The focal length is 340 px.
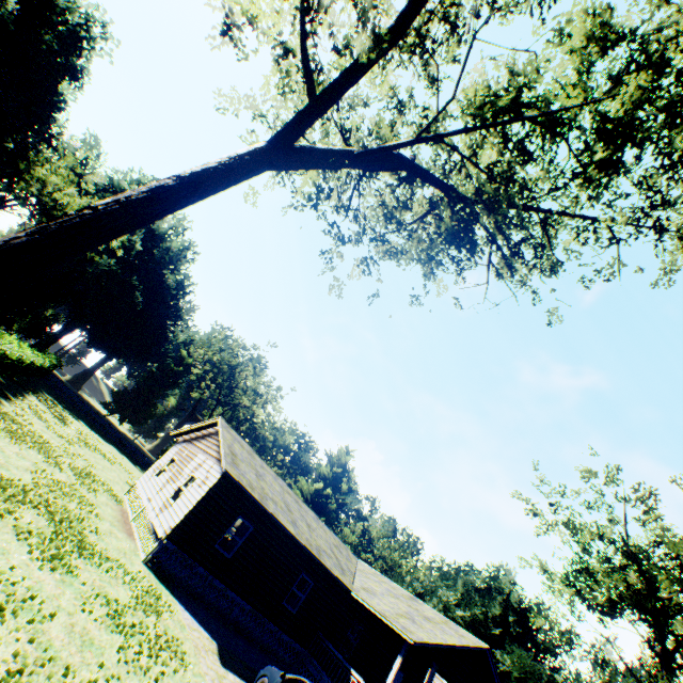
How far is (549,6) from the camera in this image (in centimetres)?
489

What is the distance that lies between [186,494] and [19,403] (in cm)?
1327

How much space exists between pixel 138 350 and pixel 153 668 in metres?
60.6

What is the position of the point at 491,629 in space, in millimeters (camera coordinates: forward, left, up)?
(52250, -22941, -44004)

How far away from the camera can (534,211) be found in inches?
460

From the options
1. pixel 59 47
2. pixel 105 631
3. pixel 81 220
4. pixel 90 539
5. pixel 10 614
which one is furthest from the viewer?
pixel 59 47

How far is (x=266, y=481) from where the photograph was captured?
1906cm

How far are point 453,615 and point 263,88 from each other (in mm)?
65231

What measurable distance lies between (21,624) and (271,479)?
585 inches

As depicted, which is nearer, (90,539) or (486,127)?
(486,127)

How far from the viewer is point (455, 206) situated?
1112 cm

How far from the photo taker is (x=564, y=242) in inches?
501

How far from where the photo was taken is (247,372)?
56250 mm

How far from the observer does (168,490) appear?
18.2 m

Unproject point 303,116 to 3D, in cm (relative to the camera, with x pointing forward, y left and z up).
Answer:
(668, 74, 439)

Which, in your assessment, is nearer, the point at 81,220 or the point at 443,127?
the point at 81,220

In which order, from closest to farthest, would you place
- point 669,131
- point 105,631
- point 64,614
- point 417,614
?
point 64,614, point 105,631, point 669,131, point 417,614

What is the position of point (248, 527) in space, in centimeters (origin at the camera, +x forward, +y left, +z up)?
(2630, 719, -1434)

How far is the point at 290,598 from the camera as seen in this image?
20.6 metres

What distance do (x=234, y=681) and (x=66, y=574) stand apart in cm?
661

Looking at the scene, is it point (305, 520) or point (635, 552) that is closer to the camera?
point (305, 520)

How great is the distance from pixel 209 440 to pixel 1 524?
491 inches

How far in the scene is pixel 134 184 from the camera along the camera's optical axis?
68375 millimetres
